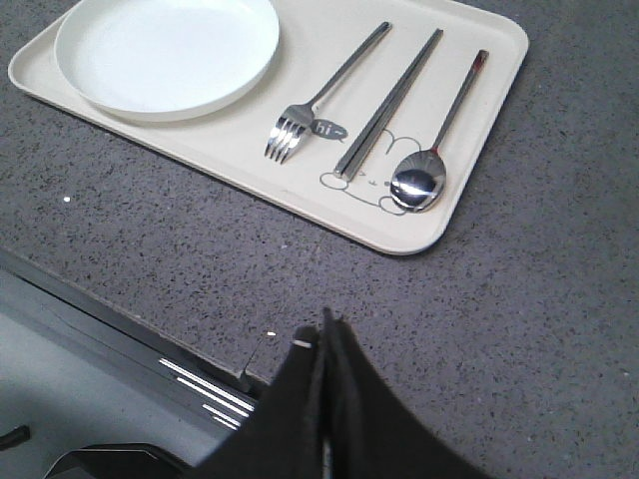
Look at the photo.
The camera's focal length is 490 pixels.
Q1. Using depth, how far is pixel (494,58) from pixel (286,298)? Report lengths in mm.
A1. 282 mm

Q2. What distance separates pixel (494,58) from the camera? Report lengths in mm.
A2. 426 mm

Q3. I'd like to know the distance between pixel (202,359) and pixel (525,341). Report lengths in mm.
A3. 194 mm

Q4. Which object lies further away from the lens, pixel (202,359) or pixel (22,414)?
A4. Pixel (22,414)

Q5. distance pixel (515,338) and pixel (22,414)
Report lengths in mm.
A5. 1153 mm

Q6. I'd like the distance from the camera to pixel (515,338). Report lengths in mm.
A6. 299 mm

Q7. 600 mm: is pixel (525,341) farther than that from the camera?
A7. No

